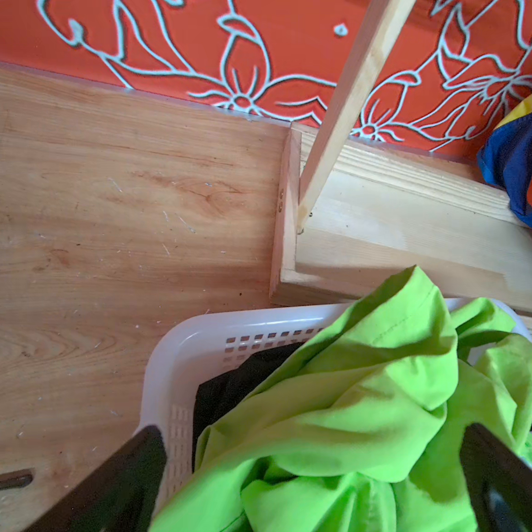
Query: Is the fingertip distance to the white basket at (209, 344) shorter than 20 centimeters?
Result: yes
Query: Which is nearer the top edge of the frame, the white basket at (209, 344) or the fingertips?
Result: the white basket at (209, 344)
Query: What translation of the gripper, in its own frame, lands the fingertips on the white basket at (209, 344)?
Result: left 7.2 centimeters / down 5.7 centimeters / forward 10.9 centimeters
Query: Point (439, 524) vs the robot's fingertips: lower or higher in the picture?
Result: lower
